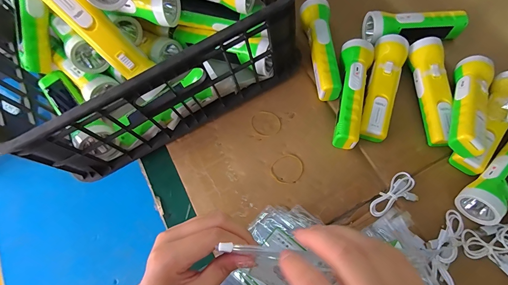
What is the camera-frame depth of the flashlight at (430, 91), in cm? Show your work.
Edge pixels: (423, 38), (442, 146)
Actual size across the view ≈ 16.9 cm
Size in the image = √((442 − 423)² + (146 − 38)²) = 110 px
Focal length ≈ 270 px
Depth = focal length × actual size ÷ size in the image = 270 × 16.9 ÷ 110 = 41.5 cm
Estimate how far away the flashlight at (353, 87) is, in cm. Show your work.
Edge pixels: (360, 38), (341, 149)
Actual size across the view ≈ 17.1 cm
Size in the image = √((360 − 341)² + (149 − 38)²) = 113 px
Depth = focal length × actual size ÷ size in the image = 270 × 17.1 ÷ 113 = 40.9 cm
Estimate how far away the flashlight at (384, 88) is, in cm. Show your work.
Edge pixels: (394, 34), (375, 142)
Actual size across the view ≈ 16.9 cm
Size in the image = √((394 − 375)² + (142 − 34)²) = 110 px
Depth = focal length × actual size ÷ size in the image = 270 × 16.9 ÷ 110 = 41.5 cm
